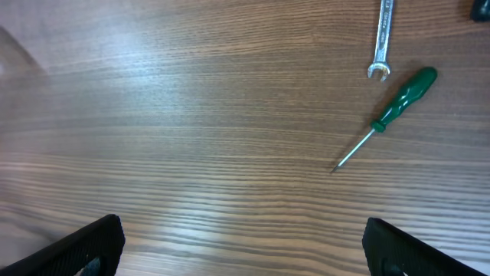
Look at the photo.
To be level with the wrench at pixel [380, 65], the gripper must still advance 0.18 meters.
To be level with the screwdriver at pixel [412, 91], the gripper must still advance 0.16 meters.
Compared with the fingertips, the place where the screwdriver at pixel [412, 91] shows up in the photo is higher.
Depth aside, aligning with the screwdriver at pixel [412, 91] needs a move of 0.16 meters to the right and 0.01 meters up.
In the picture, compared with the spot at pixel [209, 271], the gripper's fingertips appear higher.
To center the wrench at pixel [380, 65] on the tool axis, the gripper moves 0.14 meters to the right and 0.03 meters up.
